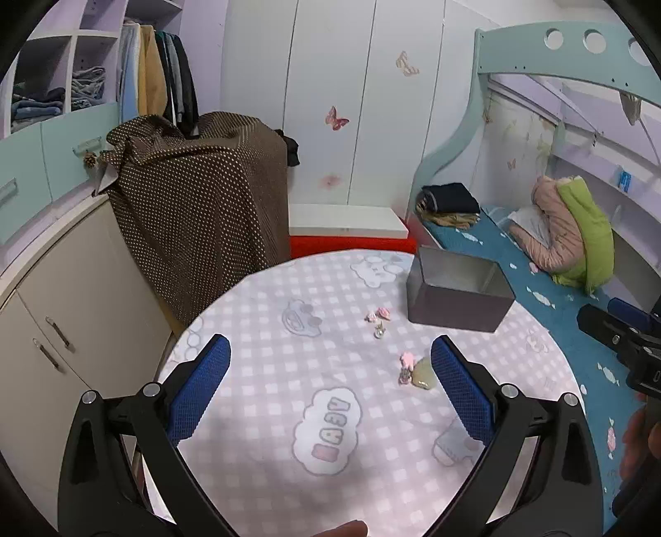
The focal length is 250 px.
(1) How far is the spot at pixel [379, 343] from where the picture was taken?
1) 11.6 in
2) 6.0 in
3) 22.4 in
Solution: 1
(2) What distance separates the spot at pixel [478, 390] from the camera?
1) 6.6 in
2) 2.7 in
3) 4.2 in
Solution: 2
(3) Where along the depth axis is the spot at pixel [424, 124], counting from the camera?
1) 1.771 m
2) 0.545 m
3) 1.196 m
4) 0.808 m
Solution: 3
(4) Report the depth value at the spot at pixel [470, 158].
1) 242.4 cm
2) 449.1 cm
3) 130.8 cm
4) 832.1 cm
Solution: 3
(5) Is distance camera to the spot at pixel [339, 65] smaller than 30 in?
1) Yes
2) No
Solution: 2
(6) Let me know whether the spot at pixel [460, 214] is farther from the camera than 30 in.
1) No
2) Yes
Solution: 2
